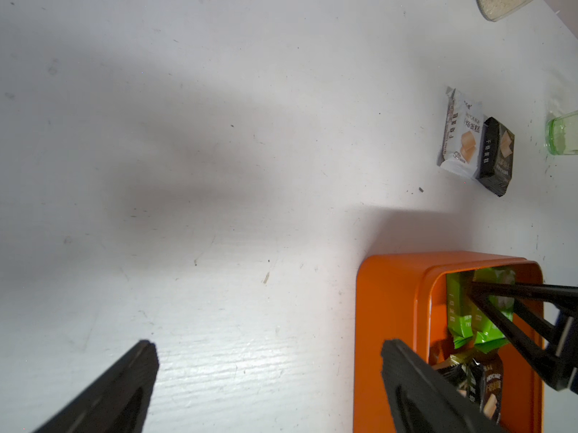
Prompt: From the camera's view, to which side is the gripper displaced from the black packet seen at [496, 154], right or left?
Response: Left

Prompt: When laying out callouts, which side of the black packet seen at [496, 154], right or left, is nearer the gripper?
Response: Left

